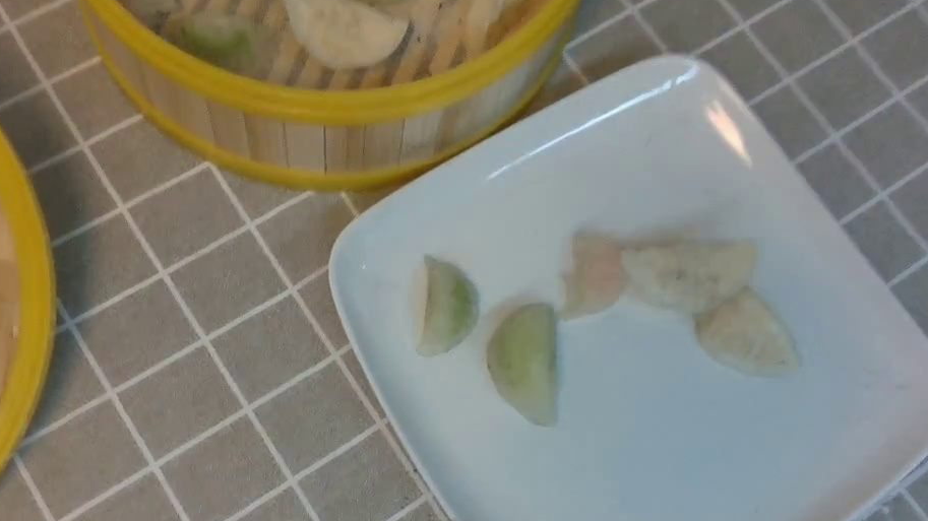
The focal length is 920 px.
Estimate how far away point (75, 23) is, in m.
0.470
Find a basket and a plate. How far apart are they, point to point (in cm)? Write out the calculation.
Basket: pixel (328, 138), depth ≈ 41.1 cm
Plate: pixel (703, 468), depth ≈ 42.5 cm
Gap in the image plane ≈ 22.8 cm
Depth gap = 42.5 − 41.1 = 1.4 cm
Total distance = √(gap in the image plane² + depth gap²) = √(22.8² + 1.4²) = 22.8 cm
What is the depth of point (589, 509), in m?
0.414
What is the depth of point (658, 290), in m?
0.441
